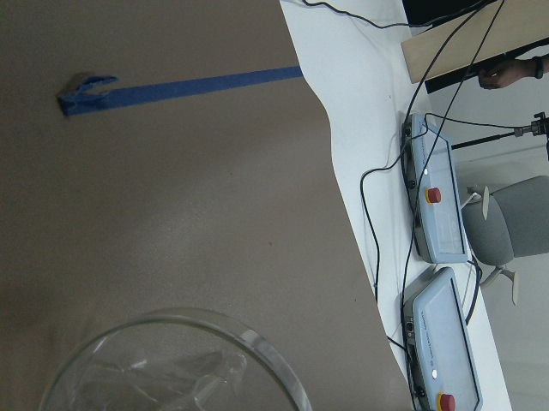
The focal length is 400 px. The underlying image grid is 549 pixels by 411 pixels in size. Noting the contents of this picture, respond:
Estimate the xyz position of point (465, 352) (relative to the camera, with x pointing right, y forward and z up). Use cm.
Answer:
(37.0, 77.2, -28.3)

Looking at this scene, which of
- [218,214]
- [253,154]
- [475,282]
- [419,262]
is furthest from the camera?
[475,282]

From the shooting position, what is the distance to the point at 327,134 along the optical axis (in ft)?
1.247

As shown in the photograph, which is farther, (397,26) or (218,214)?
(397,26)

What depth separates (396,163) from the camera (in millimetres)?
727

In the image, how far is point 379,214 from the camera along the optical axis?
0.645 meters

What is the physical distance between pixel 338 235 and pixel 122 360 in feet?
0.728

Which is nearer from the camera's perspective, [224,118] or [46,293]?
[46,293]

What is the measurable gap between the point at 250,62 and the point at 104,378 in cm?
24.0

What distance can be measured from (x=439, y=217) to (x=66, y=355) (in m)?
0.722

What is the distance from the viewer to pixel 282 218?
12.29 inches

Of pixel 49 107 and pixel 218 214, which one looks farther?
pixel 218 214

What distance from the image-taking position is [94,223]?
201 millimetres

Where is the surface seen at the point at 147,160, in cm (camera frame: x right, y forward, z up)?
(-7.3, 22.9, 2.7)

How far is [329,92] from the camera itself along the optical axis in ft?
1.935

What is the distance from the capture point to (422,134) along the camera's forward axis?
2.446 ft

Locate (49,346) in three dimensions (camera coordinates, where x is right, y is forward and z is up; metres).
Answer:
(-0.100, 0.176, -0.062)

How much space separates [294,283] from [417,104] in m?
0.681

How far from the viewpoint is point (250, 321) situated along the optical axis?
26.9cm

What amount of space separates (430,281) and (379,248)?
6.75 inches

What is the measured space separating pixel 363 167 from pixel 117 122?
1.540 feet

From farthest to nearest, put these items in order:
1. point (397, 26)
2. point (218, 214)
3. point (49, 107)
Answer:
point (397, 26) > point (218, 214) > point (49, 107)

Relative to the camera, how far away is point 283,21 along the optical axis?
356 millimetres
